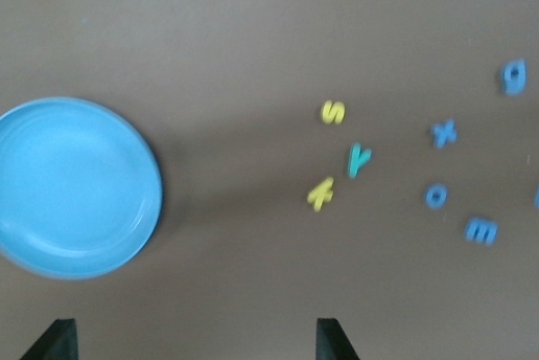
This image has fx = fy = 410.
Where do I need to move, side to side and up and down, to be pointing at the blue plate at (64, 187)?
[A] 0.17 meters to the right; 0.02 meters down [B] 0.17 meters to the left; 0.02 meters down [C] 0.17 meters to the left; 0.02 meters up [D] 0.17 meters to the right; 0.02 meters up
C

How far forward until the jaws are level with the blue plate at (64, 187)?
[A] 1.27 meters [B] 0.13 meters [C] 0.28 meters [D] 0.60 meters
C

